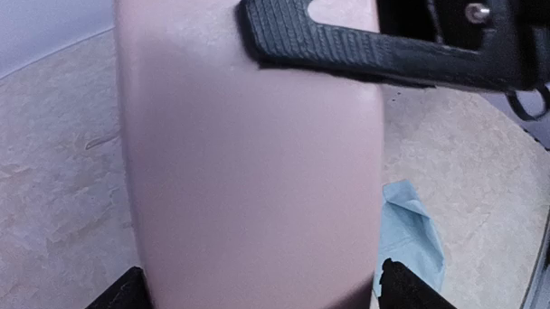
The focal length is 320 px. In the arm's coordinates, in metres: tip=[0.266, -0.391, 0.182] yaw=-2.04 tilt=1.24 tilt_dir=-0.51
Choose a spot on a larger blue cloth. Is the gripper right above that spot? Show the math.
Larger blue cloth: pixel (410, 242)
Where the gripper would land: (265, 283)
Offset right in the picture ≈ 0.168 m
Offset up in the picture ≈ 0.084 m
Picture right, in the arm's axes = (cos(yaw), sin(yaw)) = (cos(-2.04), sin(-2.04)) = (-0.452, -0.892)
Picture up, in the arm's axes = (-sin(yaw), cos(yaw)) = (0.892, -0.452)
Move = offset right × picture right + offset up × picture up = 0.168 × (-0.452, -0.892) + 0.084 × (0.892, -0.452) = (-0.001, -0.188) m
Target = tip + move = (0.266, -0.391) + (-0.001, -0.188) = (0.265, -0.579) m
Distance to move = √((-0.001)² + (-0.188)²) = 0.188 m
Lined up (within 0.02 m)? 0.188 ≥ 0.02, so no
